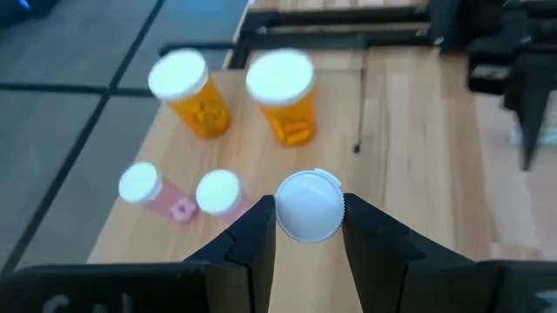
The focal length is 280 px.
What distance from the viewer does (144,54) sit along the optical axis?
1.89 metres

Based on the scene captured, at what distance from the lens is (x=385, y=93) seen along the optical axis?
414 mm

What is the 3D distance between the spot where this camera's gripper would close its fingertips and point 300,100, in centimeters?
9.7

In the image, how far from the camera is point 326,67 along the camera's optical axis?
45.8 centimetres

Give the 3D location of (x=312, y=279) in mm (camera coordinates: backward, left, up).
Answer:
(-187, -20, -80)

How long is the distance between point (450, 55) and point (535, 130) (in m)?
0.28

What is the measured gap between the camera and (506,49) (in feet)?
0.71

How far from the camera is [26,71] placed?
6.812 ft

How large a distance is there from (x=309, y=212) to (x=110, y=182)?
1.63m

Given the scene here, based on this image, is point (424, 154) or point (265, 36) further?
point (265, 36)

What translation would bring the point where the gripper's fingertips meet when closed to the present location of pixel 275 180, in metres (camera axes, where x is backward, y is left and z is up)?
(-0.115, 0.015, 0.002)

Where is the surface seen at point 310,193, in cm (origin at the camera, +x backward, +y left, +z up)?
(-9.7, -1.0, -1.2)

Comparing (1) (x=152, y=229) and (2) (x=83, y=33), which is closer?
(1) (x=152, y=229)

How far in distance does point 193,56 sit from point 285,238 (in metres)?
0.15

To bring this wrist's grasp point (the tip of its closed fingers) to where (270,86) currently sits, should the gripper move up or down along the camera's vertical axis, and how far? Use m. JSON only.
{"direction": "up", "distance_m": 0.067}

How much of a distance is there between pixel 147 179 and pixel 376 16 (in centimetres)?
45.2

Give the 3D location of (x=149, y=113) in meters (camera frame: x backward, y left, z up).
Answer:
(-1.624, 0.765, 0.265)

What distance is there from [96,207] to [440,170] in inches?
61.02

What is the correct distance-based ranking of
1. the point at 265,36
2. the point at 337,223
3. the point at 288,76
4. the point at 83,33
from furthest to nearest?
the point at 83,33 → the point at 265,36 → the point at 288,76 → the point at 337,223

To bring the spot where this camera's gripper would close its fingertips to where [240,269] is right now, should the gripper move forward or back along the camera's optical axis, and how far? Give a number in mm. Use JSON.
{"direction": "back", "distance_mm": 55}

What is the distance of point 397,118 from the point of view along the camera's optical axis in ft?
1.29

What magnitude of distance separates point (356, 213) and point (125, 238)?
0.684ft

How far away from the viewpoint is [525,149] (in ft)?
0.65

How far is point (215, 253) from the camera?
6.3cm

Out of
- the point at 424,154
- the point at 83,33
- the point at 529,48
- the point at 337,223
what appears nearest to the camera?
the point at 337,223

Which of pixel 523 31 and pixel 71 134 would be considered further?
pixel 71 134

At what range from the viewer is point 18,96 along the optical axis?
195.8 cm
